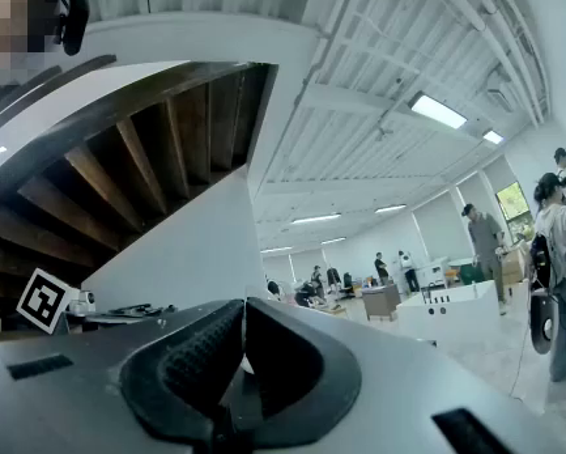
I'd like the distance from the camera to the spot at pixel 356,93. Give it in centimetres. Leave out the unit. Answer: 158.2
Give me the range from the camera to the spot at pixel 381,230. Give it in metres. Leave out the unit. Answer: 5.653
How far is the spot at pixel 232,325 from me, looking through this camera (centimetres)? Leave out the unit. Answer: 9.9
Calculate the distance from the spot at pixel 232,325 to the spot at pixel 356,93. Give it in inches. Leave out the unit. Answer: 82.1
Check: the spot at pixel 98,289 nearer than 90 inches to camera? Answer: yes
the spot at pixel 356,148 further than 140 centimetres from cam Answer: yes
